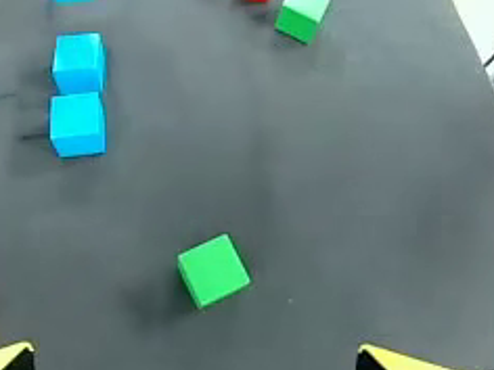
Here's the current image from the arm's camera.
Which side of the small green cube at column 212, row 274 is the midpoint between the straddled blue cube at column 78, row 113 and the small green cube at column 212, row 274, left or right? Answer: left
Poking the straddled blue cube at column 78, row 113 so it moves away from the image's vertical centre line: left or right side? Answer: right
